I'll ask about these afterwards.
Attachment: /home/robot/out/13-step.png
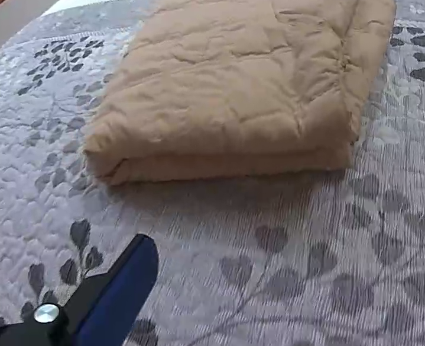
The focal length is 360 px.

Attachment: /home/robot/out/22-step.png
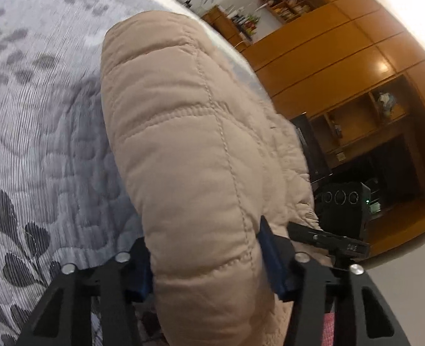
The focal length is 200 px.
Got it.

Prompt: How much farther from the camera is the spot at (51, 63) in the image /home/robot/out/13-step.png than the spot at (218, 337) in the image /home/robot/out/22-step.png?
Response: 19.8 inches

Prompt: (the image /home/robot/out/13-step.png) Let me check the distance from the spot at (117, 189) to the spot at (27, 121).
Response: Roughly 9.3 inches

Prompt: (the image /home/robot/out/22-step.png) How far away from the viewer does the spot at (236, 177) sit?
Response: Roughly 3.5 inches

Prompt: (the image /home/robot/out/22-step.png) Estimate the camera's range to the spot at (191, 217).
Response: Roughly 2.9 inches

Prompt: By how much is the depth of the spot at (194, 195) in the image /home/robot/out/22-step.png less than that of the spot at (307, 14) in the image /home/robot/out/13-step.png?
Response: 7.9 inches

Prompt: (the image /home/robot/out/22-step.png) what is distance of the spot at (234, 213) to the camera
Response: Roughly 3.2 inches

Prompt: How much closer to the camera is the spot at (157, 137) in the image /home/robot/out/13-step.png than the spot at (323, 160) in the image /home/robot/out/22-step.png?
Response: 35.1 inches

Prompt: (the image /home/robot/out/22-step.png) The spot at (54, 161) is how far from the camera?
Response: Roughly 3.5 inches

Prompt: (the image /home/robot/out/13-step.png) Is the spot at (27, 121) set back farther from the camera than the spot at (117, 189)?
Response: Yep

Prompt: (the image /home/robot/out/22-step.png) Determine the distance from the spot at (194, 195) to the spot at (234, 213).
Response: Roughly 0.7 inches

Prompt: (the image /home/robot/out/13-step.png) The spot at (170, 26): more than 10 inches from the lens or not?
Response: Yep

